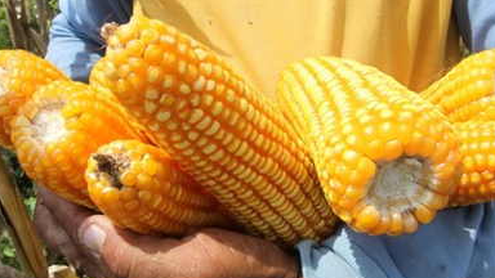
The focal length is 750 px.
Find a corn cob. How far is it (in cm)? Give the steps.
Position in the image: (217, 129)
Endpoints: (108, 28), (325, 234)
Span in pixels = sqrt((325 - 108)**2 + (234 - 28)**2) = 299 px
Physical span ~ 18.8 cm
Distance from the camera = focal length * physical span / span in pixels = 750 * 18.8 / 299 = 47.2 cm
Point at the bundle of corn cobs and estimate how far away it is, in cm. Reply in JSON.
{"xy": [262, 144], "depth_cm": 49.4}
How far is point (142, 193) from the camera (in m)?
0.483
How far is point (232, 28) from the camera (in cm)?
62.0
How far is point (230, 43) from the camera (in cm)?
62.6
